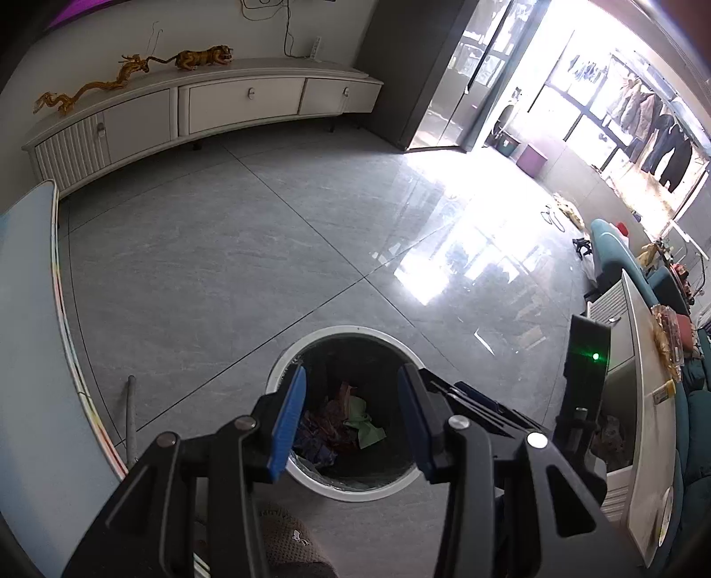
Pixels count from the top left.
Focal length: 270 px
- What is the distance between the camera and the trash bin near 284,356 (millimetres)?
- The depth is 345 mm.
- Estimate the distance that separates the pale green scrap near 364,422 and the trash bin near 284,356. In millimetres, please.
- Around 228 mm, point to point.
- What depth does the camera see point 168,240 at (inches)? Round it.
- The camera is 27 in from point 168,240.
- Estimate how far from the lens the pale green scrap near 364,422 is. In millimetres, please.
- 472 mm or so.
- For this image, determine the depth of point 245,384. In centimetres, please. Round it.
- Depth: 55 cm.
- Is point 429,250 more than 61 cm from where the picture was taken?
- Yep
